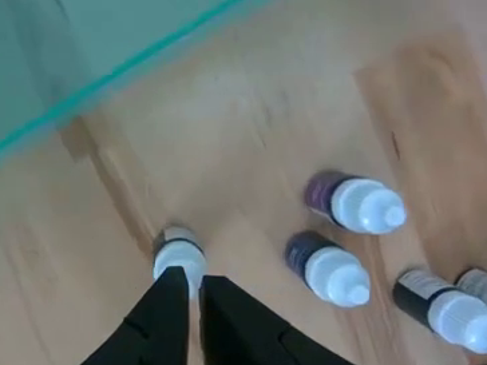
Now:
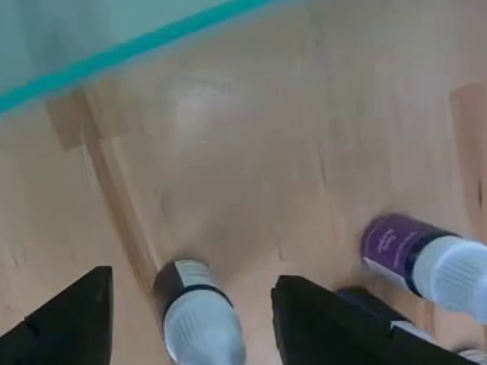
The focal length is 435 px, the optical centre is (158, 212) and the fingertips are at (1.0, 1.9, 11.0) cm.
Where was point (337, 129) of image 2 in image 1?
[271, 113]
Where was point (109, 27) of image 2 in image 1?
[90, 68]
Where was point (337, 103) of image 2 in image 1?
[268, 94]
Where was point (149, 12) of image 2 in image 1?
[117, 52]
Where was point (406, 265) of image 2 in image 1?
[327, 206]
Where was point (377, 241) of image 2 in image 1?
[312, 192]
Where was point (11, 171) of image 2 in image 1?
[40, 182]
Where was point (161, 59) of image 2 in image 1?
[131, 83]
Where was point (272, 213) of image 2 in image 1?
[231, 182]
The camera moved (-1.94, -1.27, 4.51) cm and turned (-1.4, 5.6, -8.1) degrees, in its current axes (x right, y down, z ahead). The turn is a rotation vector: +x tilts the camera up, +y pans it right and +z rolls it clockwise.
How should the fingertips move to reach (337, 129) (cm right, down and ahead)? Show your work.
Match in image 1: (271, 113)
Lens distortion: small
Without the rotation = (271, 113) rotated by (1.4, -5.6, 8.1) degrees = (240, 118)
Parallax in x = 240 - 337 = -97 px
Pixels from centre = 240 - 158 = 82 px
Depth = (focal length · move right - pixels from centre · move ahead) / parallax = (435 · (-1.94) - 82 · 4.51) / (-97) = (-843.9 - 369.82) / (-97) = -1213.72 / (-97) = 12.5 cm
Right of the camera = (x - centre x) · depth / focal length = (337 - 158) · 12.5 / 435 = 5.1 cm
Down from the camera = (y - centre y) · depth / focal length = (129 - 212) · 12.5 / 435 = -2.4 cm
Offset = (right, down, depth) - fingertips = (5.1, -2.4, 12.5) - (1.0, 1.9, 11.0) = (4.1, -4.3, 1.5) cm
Between the fingers? no
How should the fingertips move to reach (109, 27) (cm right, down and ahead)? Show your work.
Match in image 1: (90, 68)
Lens distortion: small
Without the rotation = (90, 68) rotated by (1.4, -5.6, 8.1) degrees = (67, 42)
Parallax in x = 67 - 109 = -42 px
Pixels from centre = 67 - 158 = -91 px
Depth = (focal length · move right - pixels from centre · move ahead) / parallax = (435 · (-1.94) - (-91) · 4.51) / (-42) = (-843.9 - (-410.41)) / (-42) = -433.49 / (-42) = 10.3 cm
Right of the camera = (x - centre x) · depth / focal length = (109 - 158) · 10.3 / 435 = -1.2 cm
Down from the camera = (y - centre y) · depth / focal length = (27 - 212) · 10.3 / 435 = -4.4 cm
Offset = (right, down, depth) - fingertips = (-1.2, -4.4, 10.3) - (1.0, 1.9, 11.0) = (-2.2, -6.3, -0.7) cm
Between the fingers? no
